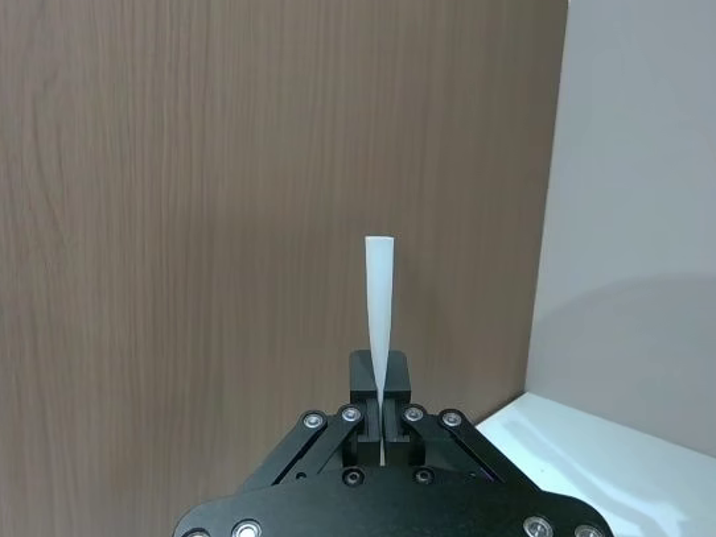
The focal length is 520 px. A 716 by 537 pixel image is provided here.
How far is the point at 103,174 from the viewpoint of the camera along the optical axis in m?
0.29

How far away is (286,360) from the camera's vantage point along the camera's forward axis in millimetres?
432

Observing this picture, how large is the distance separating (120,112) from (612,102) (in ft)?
2.04

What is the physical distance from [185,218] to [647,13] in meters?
0.63

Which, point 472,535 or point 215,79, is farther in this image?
point 215,79

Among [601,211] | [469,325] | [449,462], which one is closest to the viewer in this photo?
[449,462]

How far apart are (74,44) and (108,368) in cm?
18.8

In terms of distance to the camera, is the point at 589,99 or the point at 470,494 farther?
the point at 589,99

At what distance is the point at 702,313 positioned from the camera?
0.65 meters

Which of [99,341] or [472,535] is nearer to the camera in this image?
[472,535]

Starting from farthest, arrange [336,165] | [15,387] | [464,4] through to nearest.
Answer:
[464,4]
[336,165]
[15,387]

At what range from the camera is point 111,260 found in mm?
308

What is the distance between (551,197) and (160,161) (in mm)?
592

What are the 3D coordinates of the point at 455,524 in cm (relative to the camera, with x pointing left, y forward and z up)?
(-2.4, 12.9, -6.3)

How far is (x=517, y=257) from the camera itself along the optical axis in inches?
28.40

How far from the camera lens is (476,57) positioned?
1.813 feet

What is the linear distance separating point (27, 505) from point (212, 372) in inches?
5.16

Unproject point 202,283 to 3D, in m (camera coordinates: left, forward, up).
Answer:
(0.107, 0.358, -0.010)

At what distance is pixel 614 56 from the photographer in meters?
0.67

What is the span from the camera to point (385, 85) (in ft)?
1.49

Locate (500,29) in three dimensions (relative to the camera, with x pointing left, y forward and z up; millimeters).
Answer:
(-161, 578, 271)

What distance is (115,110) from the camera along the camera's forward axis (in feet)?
0.96

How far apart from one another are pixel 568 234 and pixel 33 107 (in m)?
0.67
